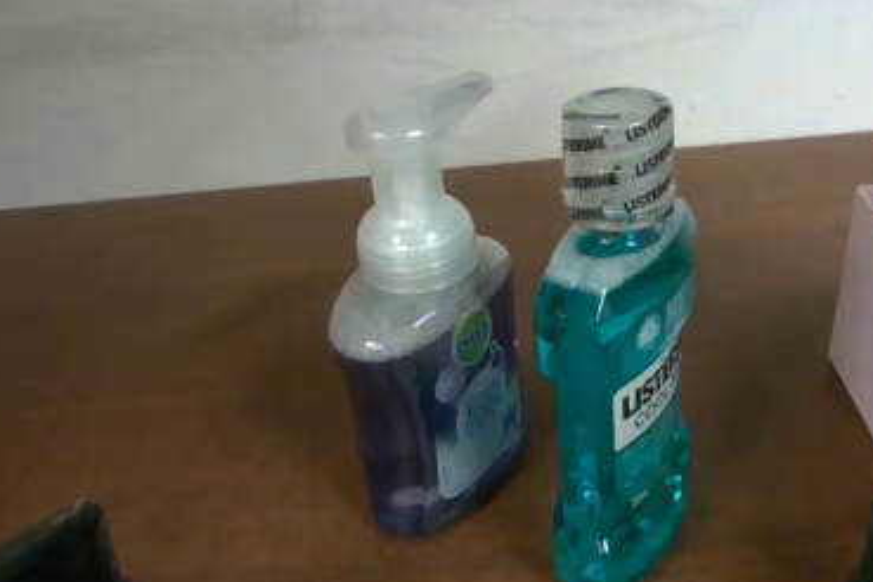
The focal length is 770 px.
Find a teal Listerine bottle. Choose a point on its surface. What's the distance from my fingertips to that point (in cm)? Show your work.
Where the fingertips would meet: at (486, 540), depth ~ 9.5 cm
Teal Listerine bottle: at (616, 292), depth ~ 21.1 cm
Forward = object depth - fingertip depth = 21.1 - 9.5 = 11.6 cm
Right of the fingertips ~ 3.4 cm
Down from the fingertips ~ -2.7 cm
Total distance = sqrt(forward**2 + right**2 + down**2) = sqrt(11.6**2 + 3.4**2 + (-2.7)**2) = 12.4 cm
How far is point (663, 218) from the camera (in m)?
0.223
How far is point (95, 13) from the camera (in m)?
0.567
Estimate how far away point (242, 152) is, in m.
0.623
